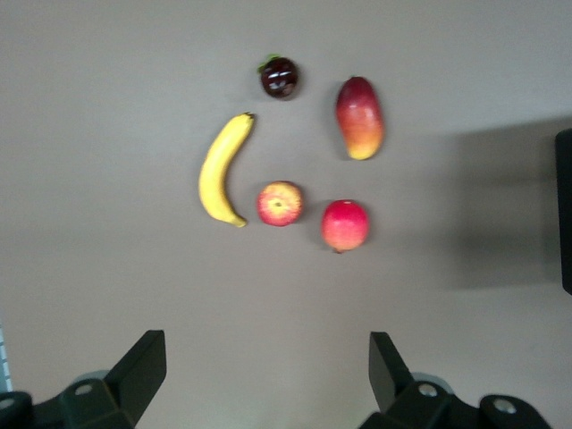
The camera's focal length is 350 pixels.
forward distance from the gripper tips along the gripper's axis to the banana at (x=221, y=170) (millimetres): 417
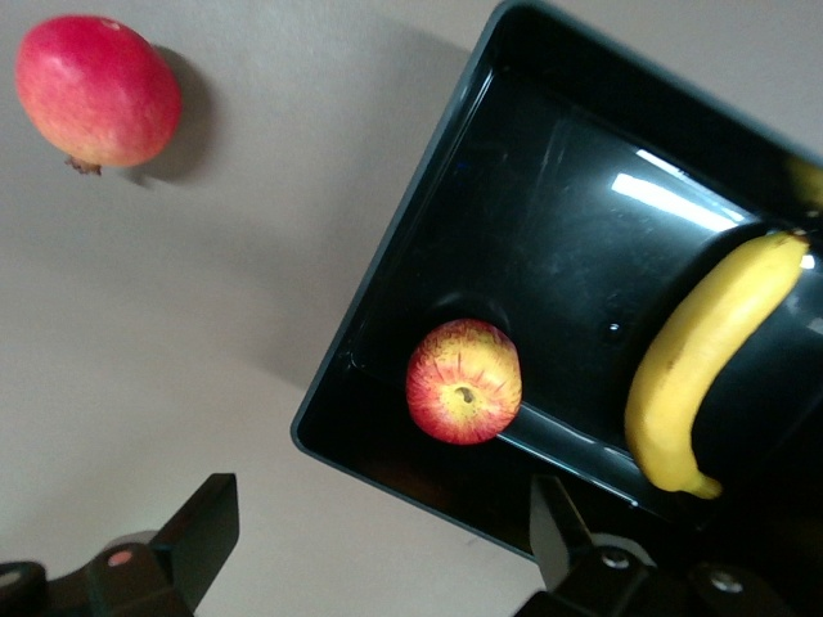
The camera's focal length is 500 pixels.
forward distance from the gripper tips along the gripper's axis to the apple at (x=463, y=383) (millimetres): 124
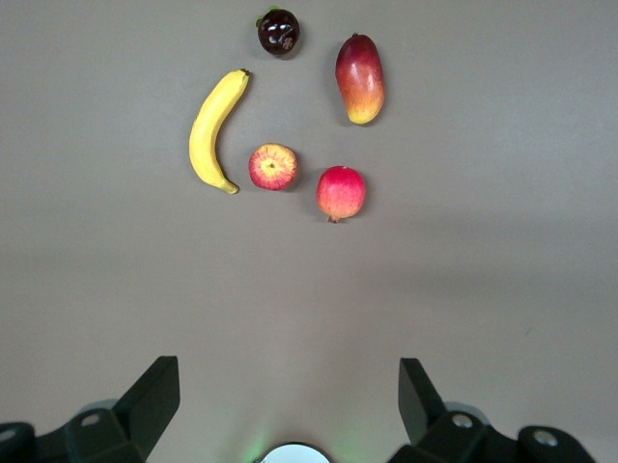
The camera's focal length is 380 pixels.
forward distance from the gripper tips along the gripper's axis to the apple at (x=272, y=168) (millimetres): 399
